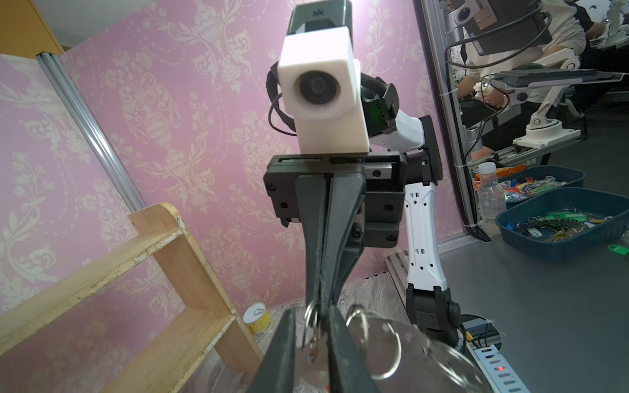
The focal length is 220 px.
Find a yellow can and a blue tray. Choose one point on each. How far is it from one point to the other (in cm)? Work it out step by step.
Yellow can: pixel (256, 318), depth ≈ 68.0 cm
Blue tray: pixel (566, 194), depth ≈ 62.1 cm
Difference across the image ≈ 96.0 cm
Depth difference = 68.0 − 62.1 = 5.9 cm
Distance = √(difference across the image² + depth difference²) = √(96.0² + 5.9²) = 96.2 cm
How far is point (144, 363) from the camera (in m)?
0.455
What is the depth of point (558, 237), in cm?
54.0
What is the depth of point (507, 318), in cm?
46.1
